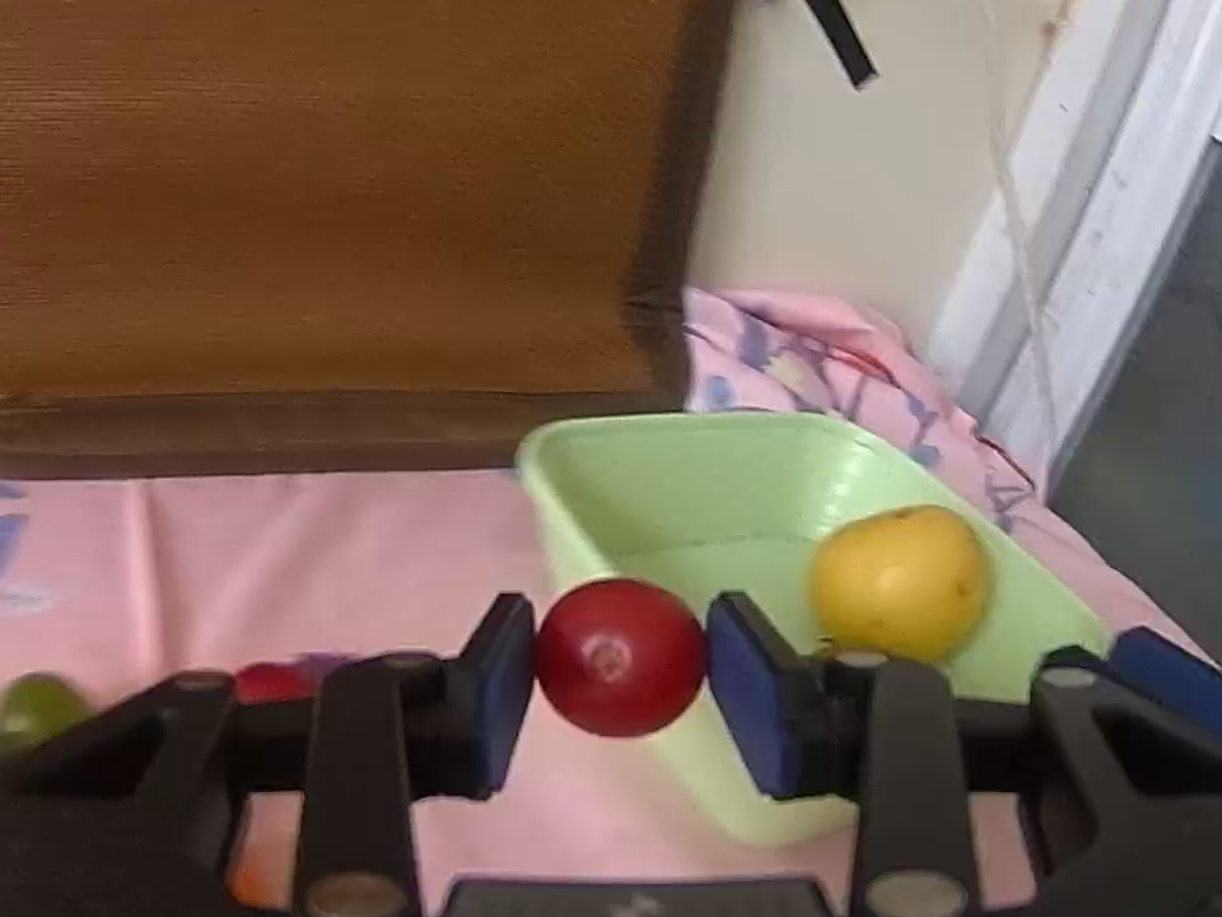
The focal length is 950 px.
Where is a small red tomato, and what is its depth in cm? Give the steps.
Position in the image: (621, 653)
Edge pixels: (620, 578), (620, 736)
Size in the image = 736 - 578 = 158 px
Actual size ≈ 2.5 cm
Depth = focal length * actual size / size in the image = 950 * 2.5 / 158 = 15.0 cm
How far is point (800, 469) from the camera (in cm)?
39.0
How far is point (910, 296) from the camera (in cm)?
62.4
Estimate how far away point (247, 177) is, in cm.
36.3
